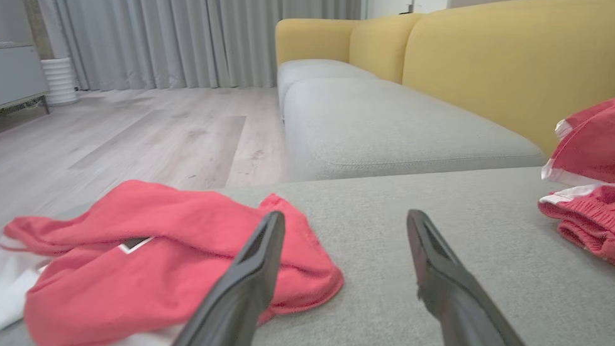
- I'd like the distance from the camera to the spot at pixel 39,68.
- 2398 millimetres.
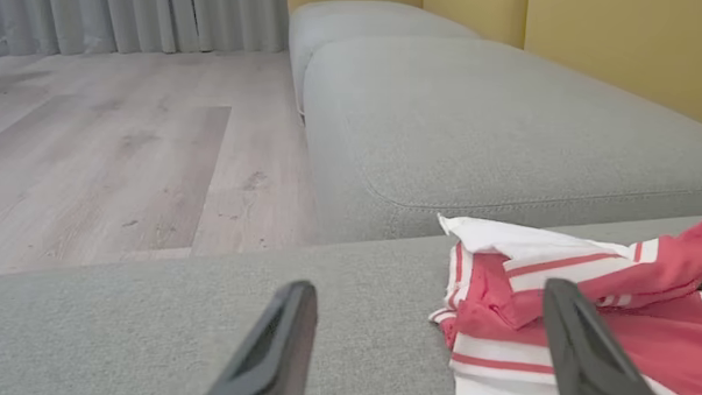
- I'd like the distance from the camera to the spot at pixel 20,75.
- 2954 millimetres.
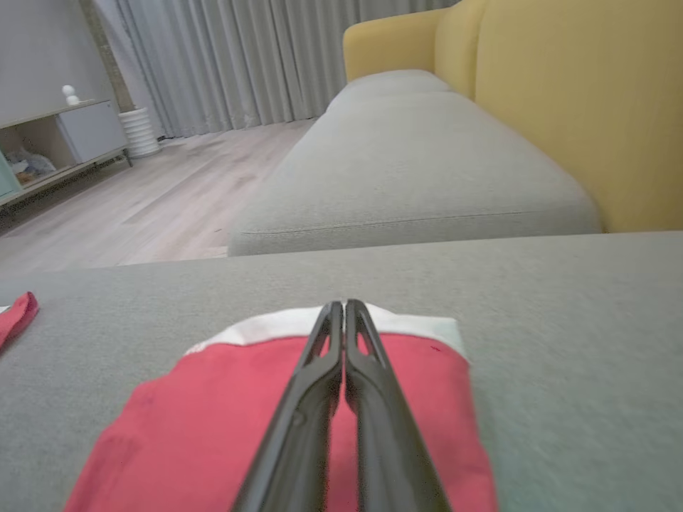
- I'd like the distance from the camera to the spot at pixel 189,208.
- 1745 millimetres.
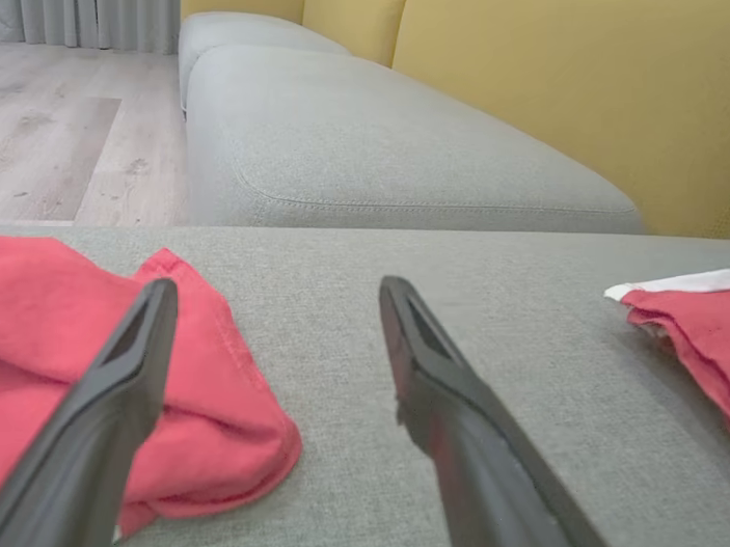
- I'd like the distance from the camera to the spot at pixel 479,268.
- 369 millimetres.
